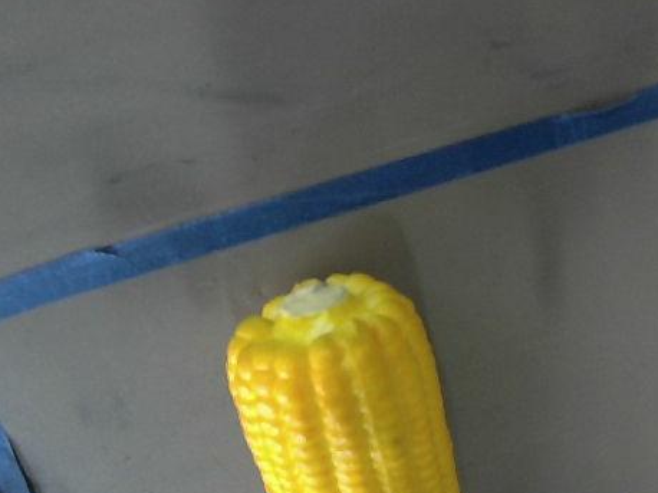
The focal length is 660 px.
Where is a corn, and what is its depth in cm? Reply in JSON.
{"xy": [332, 371], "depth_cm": 14.8}
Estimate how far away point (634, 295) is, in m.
0.208
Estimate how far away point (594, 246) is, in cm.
19.8
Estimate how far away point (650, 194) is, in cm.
19.5
